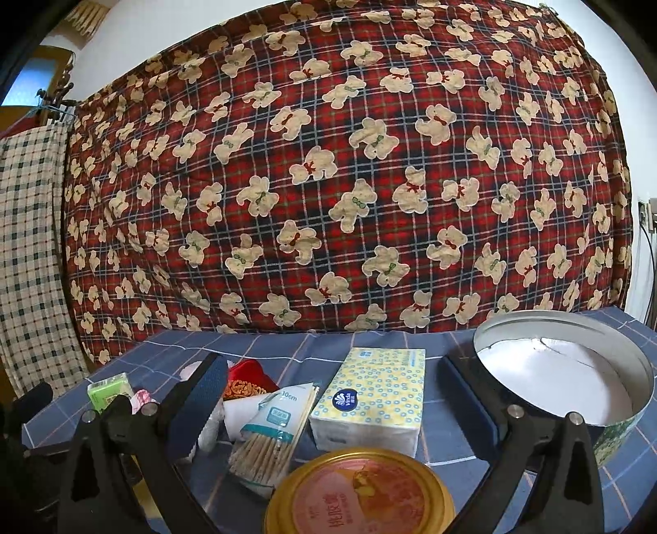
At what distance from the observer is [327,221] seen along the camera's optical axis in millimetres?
390

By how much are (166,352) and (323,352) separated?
0.307 m

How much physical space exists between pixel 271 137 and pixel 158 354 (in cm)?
44.6

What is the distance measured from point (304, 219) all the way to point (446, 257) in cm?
24.4

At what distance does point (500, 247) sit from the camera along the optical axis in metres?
0.385

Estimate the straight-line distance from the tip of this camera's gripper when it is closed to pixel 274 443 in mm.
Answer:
108

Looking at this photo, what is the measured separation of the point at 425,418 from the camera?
0.752 feet

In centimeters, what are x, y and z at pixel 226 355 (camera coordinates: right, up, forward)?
(-18.2, -12.5, 39.8)

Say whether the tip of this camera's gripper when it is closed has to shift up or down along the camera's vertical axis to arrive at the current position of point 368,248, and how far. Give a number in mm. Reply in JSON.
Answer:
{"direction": "up", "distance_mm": 92}

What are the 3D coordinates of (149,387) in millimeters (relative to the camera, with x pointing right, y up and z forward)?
(-278, -160, 287)

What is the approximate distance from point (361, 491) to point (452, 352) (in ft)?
0.952

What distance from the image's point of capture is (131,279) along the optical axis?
20.42 inches

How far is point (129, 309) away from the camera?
535mm

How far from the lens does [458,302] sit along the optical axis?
42.0 centimetres

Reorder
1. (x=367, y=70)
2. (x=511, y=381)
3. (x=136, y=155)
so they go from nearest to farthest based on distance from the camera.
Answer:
(x=511, y=381) < (x=367, y=70) < (x=136, y=155)

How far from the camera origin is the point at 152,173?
400 millimetres

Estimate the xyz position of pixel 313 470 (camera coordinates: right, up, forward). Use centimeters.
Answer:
(-1.2, -12.1, 13.1)

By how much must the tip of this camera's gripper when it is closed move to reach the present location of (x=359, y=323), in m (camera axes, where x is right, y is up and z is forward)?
(0.049, -0.036, 0.319)

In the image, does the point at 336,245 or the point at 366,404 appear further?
the point at 336,245

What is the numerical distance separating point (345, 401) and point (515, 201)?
43.8 centimetres

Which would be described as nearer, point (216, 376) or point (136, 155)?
point (216, 376)

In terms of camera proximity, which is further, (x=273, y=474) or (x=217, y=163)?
(x=217, y=163)

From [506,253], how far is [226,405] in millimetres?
500

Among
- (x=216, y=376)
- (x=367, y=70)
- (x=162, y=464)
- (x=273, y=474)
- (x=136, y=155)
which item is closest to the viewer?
(x=162, y=464)

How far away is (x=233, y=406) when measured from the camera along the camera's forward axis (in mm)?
225

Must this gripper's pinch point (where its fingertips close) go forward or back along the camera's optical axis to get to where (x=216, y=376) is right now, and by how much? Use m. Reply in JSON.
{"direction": "back", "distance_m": 0.035}

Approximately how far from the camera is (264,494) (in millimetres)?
139
